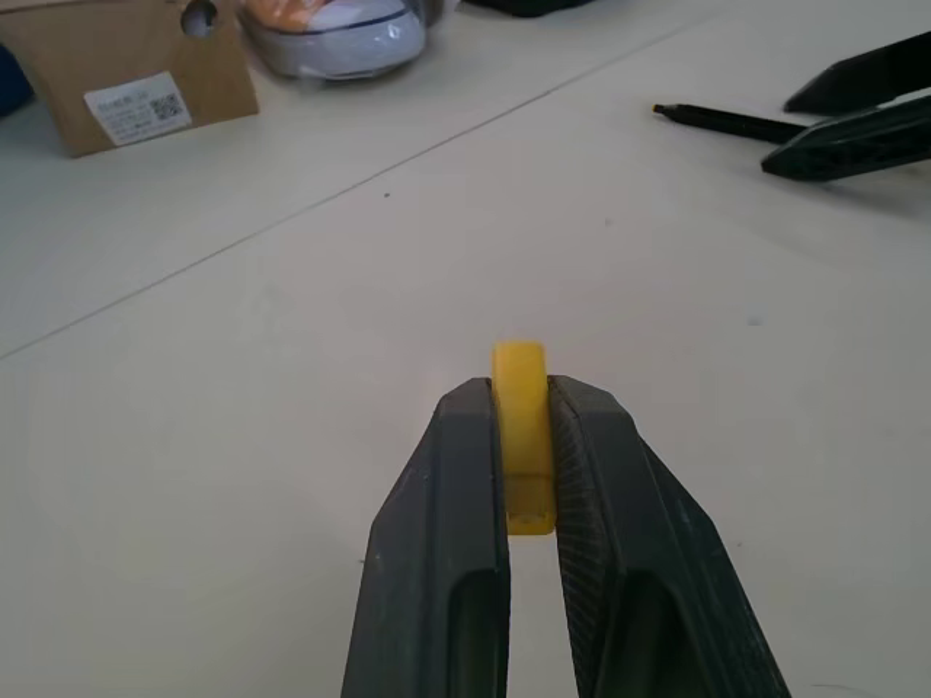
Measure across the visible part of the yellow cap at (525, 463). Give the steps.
Real size ≈ 3.1 cm
Endpoints: (516, 340), (531, 534)
Size in pixels = √((531 - 516)² + (534 - 340)²) = 195 px
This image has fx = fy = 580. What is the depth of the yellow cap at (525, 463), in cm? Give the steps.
Distance from the camera = focal length · real size / size in pixels = 580 · 3.1 / 195 = 9.2 cm
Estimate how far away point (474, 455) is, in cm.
7.1
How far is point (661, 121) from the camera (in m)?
0.322
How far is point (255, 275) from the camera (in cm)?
24.7
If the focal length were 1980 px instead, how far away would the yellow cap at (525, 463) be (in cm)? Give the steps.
Distance from the camera = focal length · real size / size in pixels = 1980 · 3.1 / 195 = 31.5 cm
